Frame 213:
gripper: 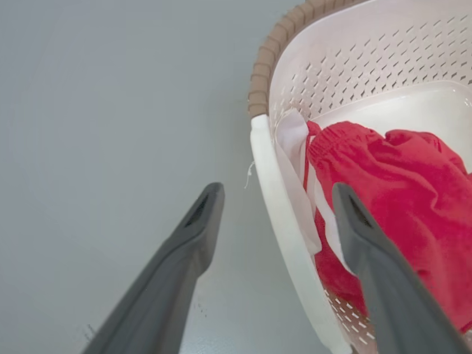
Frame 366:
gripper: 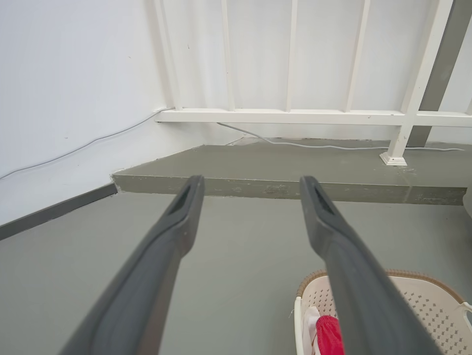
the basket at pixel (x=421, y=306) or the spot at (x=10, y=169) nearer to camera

It looks like the basket at pixel (x=421, y=306) is nearer.

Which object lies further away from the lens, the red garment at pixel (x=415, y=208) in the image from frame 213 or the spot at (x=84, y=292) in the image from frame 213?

Farther: the spot at (x=84, y=292) in the image from frame 213

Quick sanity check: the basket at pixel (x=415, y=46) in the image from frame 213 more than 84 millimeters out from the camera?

yes

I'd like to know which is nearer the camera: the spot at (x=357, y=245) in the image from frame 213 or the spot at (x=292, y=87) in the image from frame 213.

The spot at (x=357, y=245) in the image from frame 213, it seems.

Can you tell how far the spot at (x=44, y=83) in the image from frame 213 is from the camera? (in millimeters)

Maybe 295 millimeters.

